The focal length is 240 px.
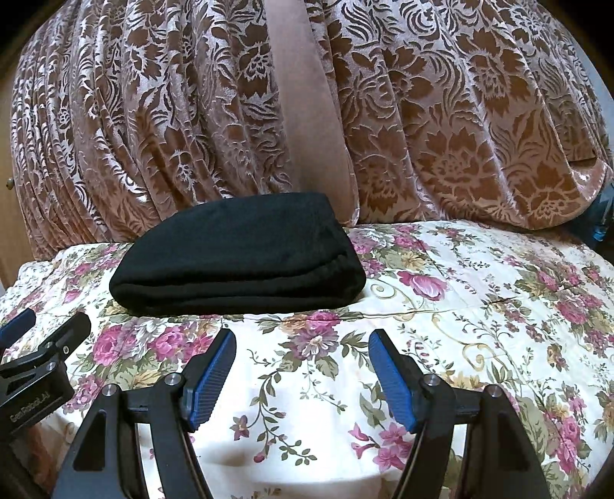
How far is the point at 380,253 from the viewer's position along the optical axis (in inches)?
13.49

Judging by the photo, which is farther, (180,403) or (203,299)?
(203,299)

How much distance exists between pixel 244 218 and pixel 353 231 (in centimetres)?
19.8

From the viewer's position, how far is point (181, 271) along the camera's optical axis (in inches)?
8.85

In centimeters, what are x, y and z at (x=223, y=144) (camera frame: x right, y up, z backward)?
(-14.5, 22.8, -37.9)

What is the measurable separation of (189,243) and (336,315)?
193 mm

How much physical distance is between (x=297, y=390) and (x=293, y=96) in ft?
1.31

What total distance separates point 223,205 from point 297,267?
18.2 cm

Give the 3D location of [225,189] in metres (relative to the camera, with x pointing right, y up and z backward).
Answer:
(-0.161, 0.164, -0.459)

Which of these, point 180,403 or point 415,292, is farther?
point 415,292

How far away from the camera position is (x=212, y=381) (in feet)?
0.27

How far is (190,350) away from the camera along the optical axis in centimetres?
18.9

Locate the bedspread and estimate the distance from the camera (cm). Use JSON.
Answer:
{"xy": [480, 288], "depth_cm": 25.1}

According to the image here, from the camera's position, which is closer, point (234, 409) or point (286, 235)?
point (234, 409)

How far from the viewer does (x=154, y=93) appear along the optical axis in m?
0.31

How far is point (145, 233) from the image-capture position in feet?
0.97

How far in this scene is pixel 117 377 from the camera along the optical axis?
0.513 ft

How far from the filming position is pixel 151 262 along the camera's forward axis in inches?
9.36
